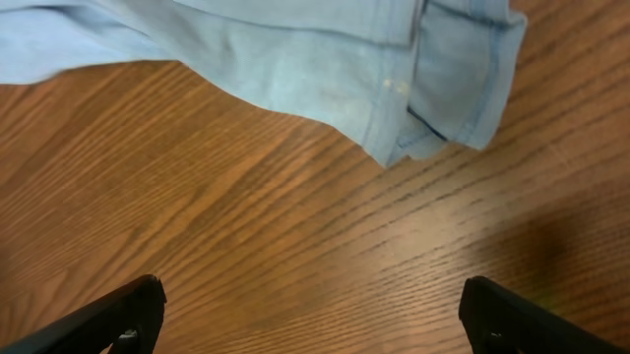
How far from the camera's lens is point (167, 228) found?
24.0cm

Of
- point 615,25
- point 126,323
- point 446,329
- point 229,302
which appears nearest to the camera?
point 126,323

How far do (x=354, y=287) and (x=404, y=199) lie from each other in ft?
0.24

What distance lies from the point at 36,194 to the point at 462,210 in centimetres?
32.8

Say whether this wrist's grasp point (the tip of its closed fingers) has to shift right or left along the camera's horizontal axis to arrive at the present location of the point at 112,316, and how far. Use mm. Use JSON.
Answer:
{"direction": "left", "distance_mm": 45}

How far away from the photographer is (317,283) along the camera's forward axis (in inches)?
8.67

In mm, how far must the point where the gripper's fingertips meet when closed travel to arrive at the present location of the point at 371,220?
105

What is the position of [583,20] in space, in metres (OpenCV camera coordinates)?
(0.115, -0.066, 0.135)

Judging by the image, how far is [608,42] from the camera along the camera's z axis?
5.31 inches

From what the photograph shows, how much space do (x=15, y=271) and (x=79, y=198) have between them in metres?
0.15

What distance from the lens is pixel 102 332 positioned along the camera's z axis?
0.224 ft

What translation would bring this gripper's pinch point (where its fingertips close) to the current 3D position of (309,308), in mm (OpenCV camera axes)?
(-2, 61, 135)

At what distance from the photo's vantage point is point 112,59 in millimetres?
191

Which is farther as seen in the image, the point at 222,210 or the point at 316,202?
the point at 222,210

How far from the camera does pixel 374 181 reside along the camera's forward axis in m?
0.18

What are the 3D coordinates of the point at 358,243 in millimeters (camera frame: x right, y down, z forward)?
(29, 43, 201)

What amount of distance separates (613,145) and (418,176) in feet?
0.29

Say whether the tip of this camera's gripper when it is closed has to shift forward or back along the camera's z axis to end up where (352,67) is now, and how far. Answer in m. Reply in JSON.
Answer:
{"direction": "forward", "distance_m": 0.053}

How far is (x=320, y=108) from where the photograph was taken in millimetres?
162

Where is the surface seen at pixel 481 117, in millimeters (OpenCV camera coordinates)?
(79, -27, 147)

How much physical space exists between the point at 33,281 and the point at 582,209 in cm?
44.8

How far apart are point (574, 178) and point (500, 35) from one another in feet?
0.26

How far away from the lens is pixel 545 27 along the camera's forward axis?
0.14 m

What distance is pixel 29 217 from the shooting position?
0.922 feet

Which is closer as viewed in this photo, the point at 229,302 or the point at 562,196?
the point at 562,196

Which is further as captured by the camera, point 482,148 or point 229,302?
point 229,302

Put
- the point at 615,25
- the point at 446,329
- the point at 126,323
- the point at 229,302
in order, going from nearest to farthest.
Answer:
the point at 126,323, the point at 615,25, the point at 446,329, the point at 229,302
